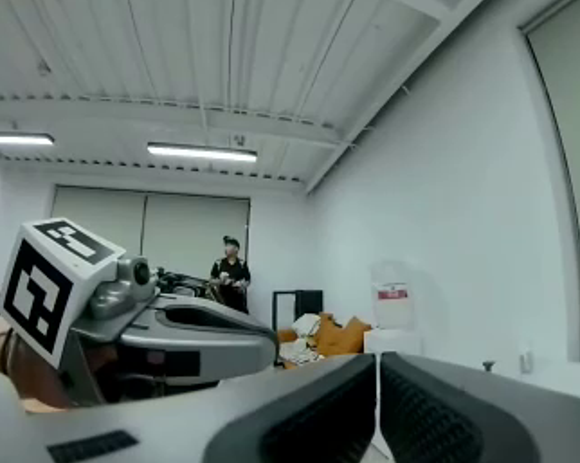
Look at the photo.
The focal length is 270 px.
Is the spot at (442, 456) at a shallower depth than the spot at (341, 139)? Yes or no? -> Yes
How far from the camera would you say the spot at (407, 157) is? Give it in centimeters. -> Approximately 189cm.
Looking at this photo, what's the depth of the spot at (373, 278)? Give it in centimeters. -> That's 176cm.
Based on this photo, what's the distance between the spot at (541, 58) and the spot at (407, 157)? Give it in centimeters. -> Looks like 115cm.
